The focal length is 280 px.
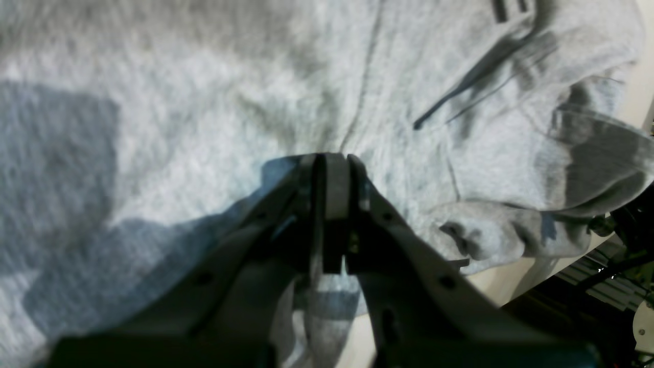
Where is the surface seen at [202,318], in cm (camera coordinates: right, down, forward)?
(-2.5, 2.5, 5.2)

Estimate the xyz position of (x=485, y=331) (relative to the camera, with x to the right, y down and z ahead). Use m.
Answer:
(0.028, 0.027, 0.051)

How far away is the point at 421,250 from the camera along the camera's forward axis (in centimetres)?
7.2

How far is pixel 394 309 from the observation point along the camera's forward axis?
0.075 m

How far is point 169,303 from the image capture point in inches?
2.18

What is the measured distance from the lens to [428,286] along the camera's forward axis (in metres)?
0.061

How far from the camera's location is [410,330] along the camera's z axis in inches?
2.64

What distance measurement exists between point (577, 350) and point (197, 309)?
6.5 centimetres

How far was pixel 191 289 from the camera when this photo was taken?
0.060 meters

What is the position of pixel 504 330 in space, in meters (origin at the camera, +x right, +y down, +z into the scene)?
(0.032, 0.027, 0.052)

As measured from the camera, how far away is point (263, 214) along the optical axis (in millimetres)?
87

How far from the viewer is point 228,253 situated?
70 mm

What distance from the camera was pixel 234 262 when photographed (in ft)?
0.222
